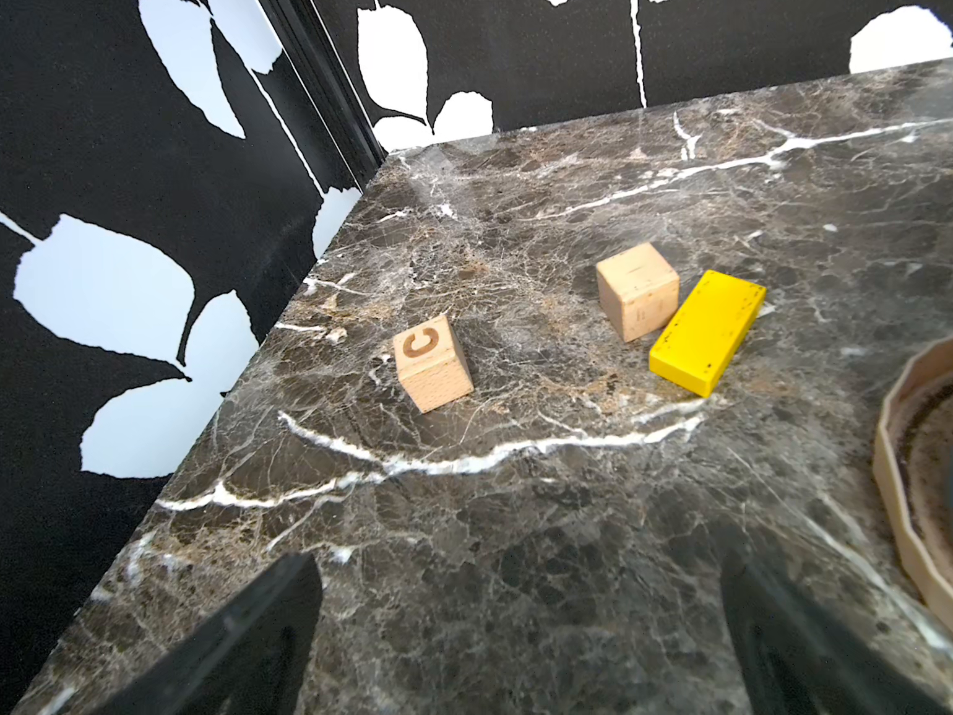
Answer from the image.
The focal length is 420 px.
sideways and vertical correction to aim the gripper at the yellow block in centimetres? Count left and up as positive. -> -8.3, 0.3
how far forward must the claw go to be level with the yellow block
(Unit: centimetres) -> 10.3
